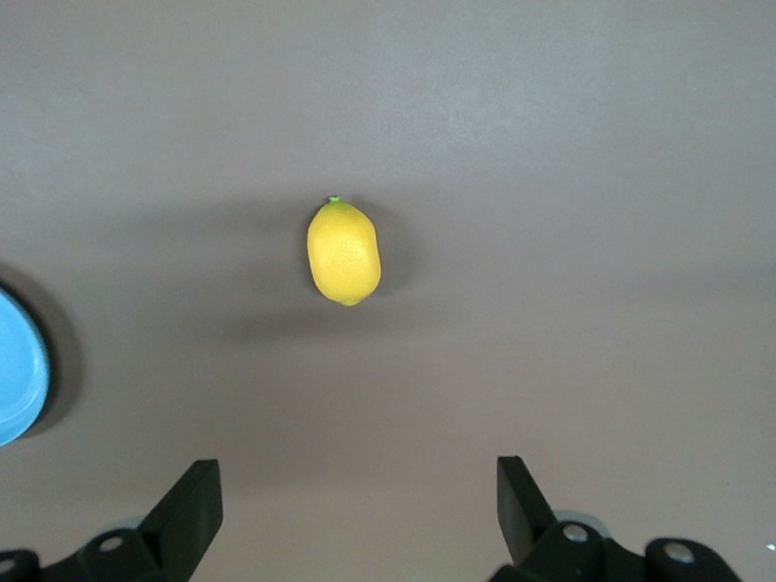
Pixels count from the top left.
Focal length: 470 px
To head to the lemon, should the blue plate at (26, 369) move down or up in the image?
Up
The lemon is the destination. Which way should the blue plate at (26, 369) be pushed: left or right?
Right
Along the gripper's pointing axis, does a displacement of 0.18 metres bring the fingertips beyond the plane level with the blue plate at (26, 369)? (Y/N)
N
